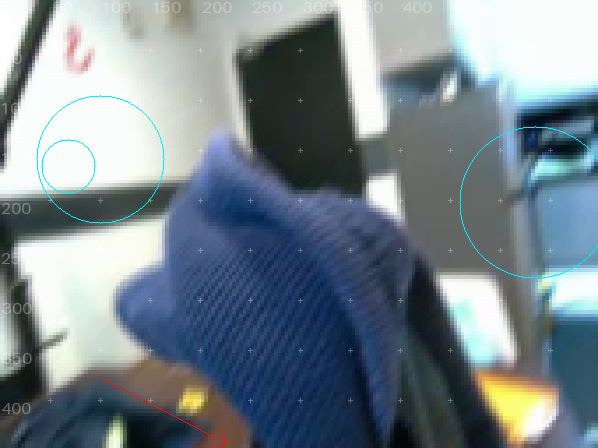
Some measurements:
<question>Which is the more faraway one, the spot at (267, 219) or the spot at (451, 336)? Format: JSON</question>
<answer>{"estimate": "spot at (451, 336)"}</answer>
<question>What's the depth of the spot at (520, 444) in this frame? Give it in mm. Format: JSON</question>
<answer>{"estimate_mm": 491}</answer>
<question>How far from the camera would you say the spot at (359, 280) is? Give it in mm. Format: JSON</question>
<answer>{"estimate_mm": 62}</answer>
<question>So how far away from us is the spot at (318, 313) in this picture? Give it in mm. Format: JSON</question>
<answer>{"estimate_mm": 61}</answer>
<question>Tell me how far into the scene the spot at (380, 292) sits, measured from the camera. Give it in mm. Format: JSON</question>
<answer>{"estimate_mm": 64}</answer>
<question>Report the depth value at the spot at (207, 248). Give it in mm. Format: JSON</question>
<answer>{"estimate_mm": 71}</answer>
